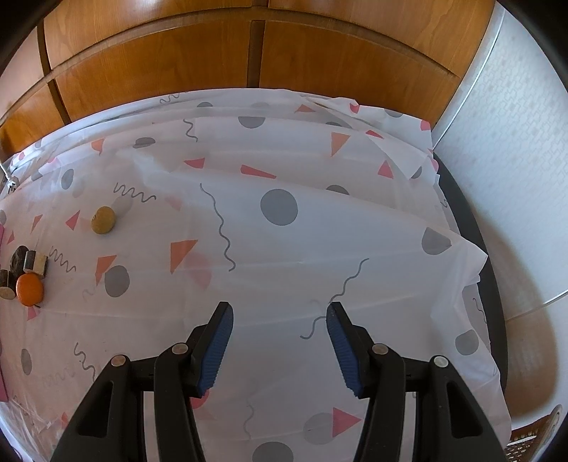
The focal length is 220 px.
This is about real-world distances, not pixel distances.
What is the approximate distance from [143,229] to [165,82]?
251 mm

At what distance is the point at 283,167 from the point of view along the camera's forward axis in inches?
8.73

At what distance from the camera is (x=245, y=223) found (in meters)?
0.18

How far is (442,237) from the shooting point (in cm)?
14.4

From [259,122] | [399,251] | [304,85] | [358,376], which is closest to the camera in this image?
[358,376]

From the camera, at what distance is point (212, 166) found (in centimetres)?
20.4

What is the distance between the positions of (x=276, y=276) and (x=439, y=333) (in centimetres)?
16.8

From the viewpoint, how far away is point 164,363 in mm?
63

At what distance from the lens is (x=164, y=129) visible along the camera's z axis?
0.20 m

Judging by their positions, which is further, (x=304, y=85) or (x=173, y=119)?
(x=304, y=85)

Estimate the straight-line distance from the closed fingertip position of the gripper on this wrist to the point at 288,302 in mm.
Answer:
35

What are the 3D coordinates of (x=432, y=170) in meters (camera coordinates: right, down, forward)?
(0.224, -0.114, 0.249)

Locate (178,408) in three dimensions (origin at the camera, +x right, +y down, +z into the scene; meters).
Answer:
(-0.029, 0.046, 0.046)

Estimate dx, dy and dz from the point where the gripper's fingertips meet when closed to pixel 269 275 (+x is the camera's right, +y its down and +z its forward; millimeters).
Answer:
(-9, -15, 42)

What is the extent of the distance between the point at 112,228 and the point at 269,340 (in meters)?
0.18

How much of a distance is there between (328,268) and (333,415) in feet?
0.40

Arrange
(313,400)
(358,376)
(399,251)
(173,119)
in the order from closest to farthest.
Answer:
(358,376) → (313,400) → (399,251) → (173,119)

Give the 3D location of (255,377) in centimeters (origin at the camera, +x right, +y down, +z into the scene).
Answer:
(-1.7, 9.2, 13.7)

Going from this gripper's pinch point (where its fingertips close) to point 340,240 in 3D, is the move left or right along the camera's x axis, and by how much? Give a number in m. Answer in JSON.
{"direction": "right", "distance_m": 0.047}

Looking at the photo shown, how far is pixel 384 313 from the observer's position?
6.54 inches

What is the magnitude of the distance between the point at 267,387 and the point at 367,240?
13.5 centimetres

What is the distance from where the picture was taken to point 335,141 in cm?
22.7

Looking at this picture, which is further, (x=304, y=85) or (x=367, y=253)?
(x=304, y=85)

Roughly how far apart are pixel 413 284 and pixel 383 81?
32.7cm

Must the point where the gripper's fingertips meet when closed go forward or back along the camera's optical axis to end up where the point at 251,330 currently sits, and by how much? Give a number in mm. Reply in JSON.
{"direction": "forward", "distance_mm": 23}

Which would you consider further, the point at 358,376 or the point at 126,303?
the point at 126,303

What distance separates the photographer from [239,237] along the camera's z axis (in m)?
0.18
